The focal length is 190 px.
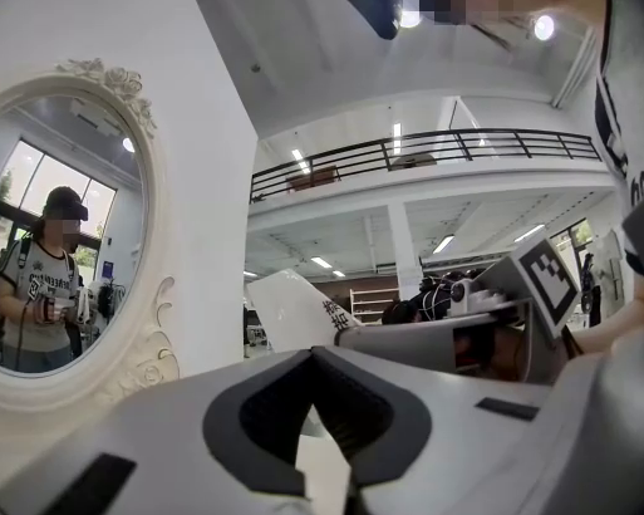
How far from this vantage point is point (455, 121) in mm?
2979

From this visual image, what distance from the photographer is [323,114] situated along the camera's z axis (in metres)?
2.813

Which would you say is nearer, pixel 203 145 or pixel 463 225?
pixel 203 145

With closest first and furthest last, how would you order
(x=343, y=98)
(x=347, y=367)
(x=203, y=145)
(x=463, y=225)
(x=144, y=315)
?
(x=347, y=367) → (x=144, y=315) → (x=203, y=145) → (x=343, y=98) → (x=463, y=225)

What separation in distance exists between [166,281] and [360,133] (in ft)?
13.358

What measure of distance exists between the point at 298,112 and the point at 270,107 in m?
0.487

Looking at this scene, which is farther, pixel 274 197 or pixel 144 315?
pixel 274 197

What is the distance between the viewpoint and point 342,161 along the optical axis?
9.178 feet

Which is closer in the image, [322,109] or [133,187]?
[133,187]

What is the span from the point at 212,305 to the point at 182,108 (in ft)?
2.144

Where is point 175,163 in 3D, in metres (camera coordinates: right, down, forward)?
(-0.412, -0.271, 0.415)

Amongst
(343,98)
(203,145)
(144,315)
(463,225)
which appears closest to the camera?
(144,315)

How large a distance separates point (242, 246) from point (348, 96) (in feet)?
10.527

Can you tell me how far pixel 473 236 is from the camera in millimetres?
3336

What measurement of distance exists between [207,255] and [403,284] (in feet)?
6.495

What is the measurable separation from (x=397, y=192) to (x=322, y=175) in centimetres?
115.5

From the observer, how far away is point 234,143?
701mm

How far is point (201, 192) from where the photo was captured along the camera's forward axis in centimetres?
51.8

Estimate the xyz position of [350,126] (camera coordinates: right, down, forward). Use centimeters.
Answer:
(59.6, -253.4, 323.9)

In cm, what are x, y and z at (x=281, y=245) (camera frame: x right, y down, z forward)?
(-77.9, -23.6, 361.5)

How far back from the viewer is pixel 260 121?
2.862 m

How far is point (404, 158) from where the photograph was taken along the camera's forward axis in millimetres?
2537

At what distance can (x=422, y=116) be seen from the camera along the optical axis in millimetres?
3029
